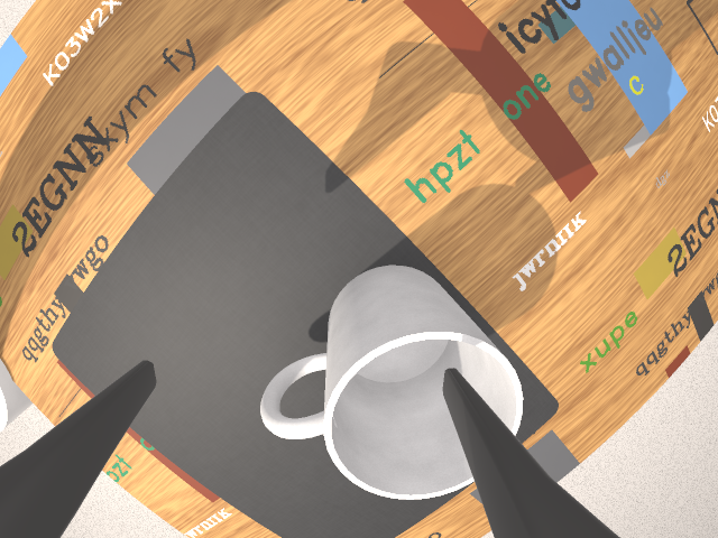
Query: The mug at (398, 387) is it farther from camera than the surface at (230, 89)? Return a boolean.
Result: true
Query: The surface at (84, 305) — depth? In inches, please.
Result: The camera is 10.1 inches from the surface at (84, 305).
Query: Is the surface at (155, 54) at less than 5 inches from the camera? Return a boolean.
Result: false
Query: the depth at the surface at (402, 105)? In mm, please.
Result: It's about 240 millimetres away.
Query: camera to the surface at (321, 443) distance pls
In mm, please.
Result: 288 millimetres.
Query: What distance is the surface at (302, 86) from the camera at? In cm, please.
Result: Approximately 23.5 centimetres.
